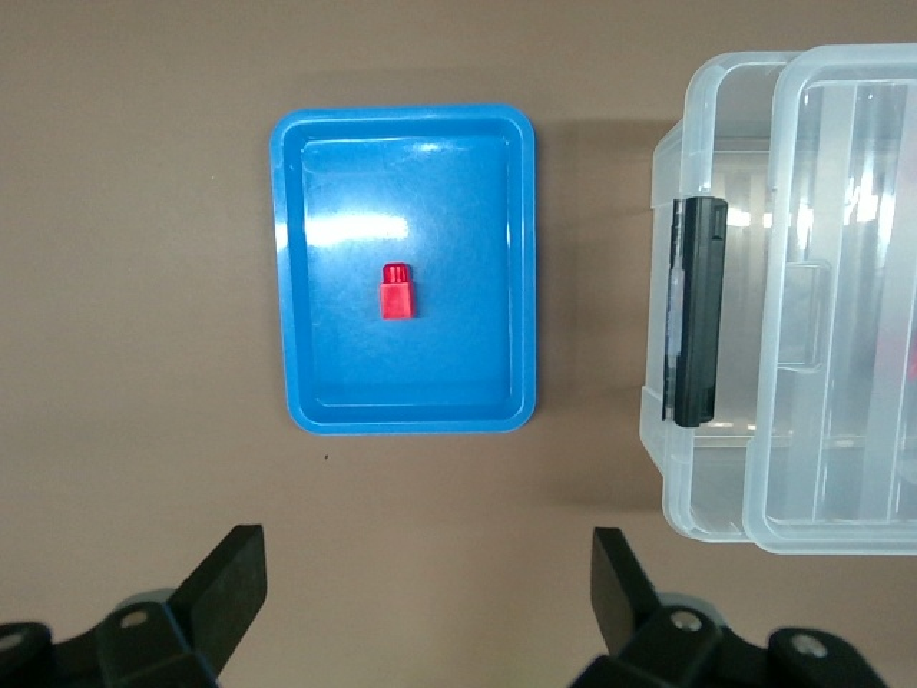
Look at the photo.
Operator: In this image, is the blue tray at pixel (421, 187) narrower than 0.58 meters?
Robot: yes
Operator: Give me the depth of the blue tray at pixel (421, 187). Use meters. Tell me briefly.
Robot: The blue tray at pixel (421, 187) is at a depth of 0.582 meters.
